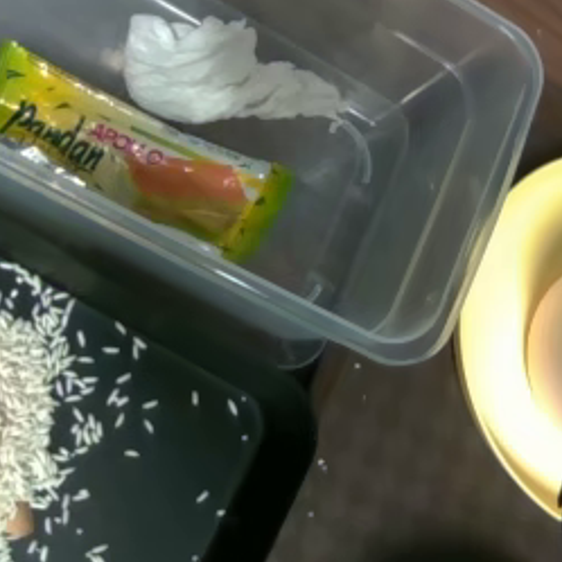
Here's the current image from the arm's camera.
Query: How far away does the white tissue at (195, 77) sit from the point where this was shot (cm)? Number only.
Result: 30.3
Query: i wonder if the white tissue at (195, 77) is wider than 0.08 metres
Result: no
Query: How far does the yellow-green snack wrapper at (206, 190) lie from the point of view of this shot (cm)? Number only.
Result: 31.0
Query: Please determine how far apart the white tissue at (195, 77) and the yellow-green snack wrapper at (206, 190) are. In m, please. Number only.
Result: 0.047
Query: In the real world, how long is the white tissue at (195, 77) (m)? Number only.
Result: 0.083
